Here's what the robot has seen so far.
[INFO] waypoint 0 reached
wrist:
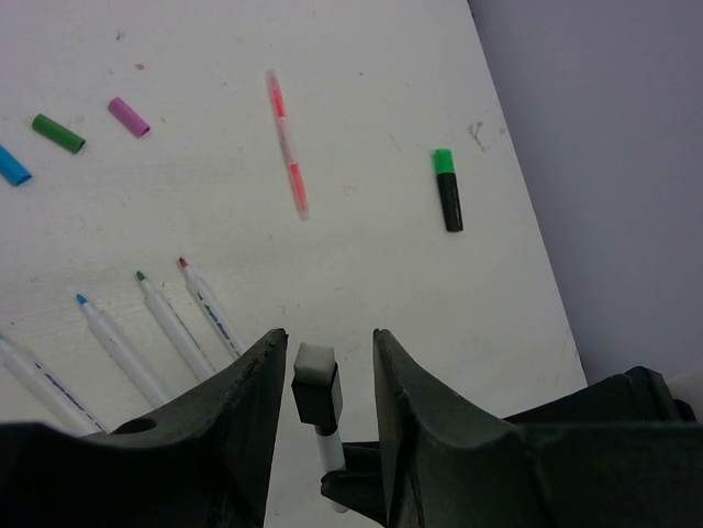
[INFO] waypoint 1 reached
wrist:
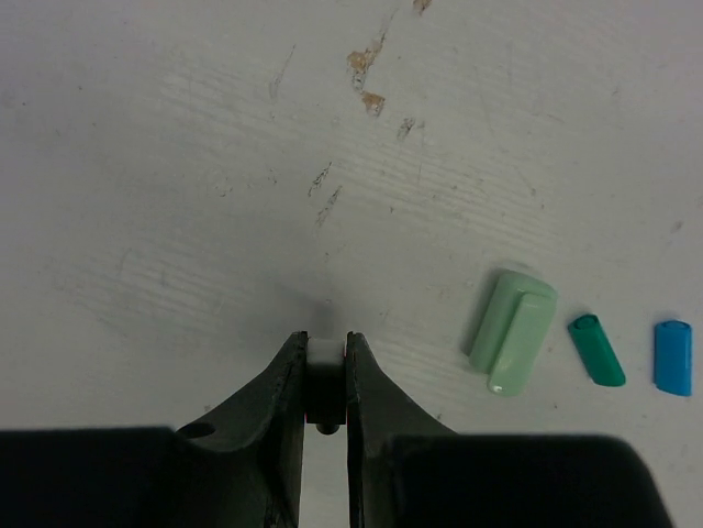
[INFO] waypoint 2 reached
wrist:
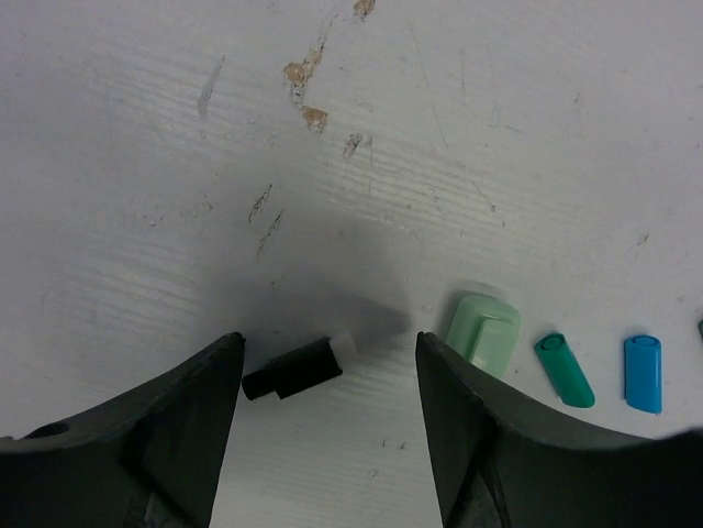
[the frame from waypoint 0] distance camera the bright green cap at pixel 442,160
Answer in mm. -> It's about 536 millimeters away.
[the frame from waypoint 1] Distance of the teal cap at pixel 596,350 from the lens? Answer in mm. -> 173 millimeters.
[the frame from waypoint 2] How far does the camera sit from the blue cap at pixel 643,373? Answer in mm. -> Depth: 173 millimeters.
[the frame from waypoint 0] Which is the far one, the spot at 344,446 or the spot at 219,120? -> The spot at 219,120 sits farther back.
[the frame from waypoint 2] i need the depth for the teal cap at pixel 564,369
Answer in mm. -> The teal cap at pixel 564,369 sits about 165 millimeters away.
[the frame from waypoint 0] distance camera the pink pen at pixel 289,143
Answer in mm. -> Estimated at 413 millimeters.
